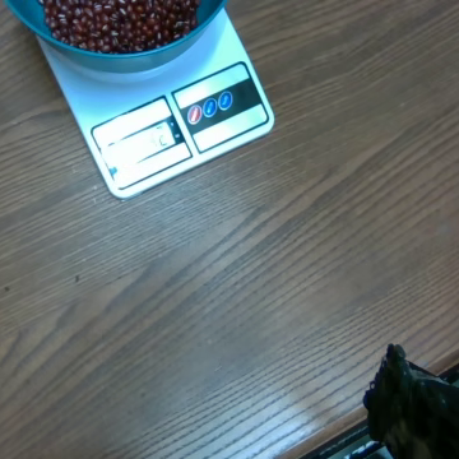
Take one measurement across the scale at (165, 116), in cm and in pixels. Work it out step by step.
True size: about 15.2 cm
Opposite edges: (76, 122), (241, 45)
Size in the image = sqrt((241 - 76)^2 + (122 - 45)^2) = 182 px
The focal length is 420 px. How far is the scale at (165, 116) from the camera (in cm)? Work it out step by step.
Depth = focal length * true size / size in the image = 420 * 15.2 / 182 = 35.1 cm
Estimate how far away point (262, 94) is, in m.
0.349
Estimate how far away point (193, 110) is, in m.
0.343
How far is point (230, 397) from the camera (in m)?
0.347
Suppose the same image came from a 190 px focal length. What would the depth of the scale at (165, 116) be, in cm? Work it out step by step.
Depth = focal length * true size / size in the image = 190 * 15.2 / 182 = 15.9 cm
